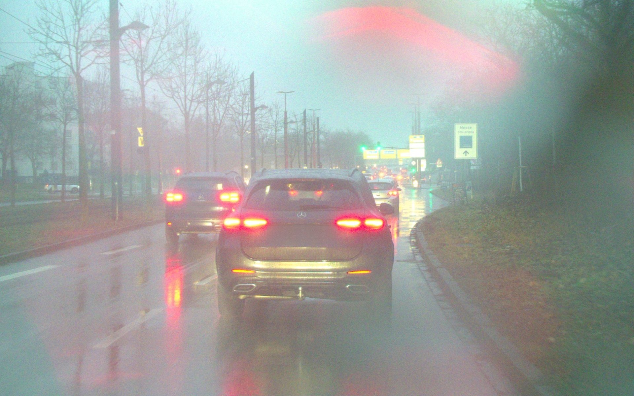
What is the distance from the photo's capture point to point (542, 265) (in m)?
17.8

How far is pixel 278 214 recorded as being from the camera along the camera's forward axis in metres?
11.0

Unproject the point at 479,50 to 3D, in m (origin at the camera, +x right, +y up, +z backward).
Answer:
(7.82, 6.74, -53.65)

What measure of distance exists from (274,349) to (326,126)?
7.21 feet

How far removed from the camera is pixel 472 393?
10.8m

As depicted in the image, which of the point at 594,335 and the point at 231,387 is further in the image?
the point at 231,387

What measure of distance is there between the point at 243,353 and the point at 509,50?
146ft

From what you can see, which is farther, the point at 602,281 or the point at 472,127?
the point at 472,127

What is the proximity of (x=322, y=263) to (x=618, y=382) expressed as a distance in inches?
150

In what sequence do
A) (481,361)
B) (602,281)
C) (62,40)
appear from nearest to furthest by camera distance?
1. (481,361)
2. (602,281)
3. (62,40)

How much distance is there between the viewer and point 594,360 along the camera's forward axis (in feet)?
28.4

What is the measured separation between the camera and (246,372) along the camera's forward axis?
11.0 m

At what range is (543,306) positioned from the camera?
1203cm

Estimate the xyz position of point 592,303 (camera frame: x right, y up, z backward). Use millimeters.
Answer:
(2961, -1163, -12067)

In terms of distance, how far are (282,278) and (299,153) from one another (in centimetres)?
123

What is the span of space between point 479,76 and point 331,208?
144ft

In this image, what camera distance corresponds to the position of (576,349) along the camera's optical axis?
9.15m

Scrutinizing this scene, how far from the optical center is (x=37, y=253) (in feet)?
69.3

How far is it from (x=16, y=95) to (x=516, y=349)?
2123 inches

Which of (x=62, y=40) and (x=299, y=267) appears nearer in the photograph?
(x=299, y=267)

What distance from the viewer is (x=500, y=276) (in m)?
16.6

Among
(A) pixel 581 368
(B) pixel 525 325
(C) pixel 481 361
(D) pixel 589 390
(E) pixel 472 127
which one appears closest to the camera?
(D) pixel 589 390

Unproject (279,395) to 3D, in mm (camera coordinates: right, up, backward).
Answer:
(-343, -1923, -10874)
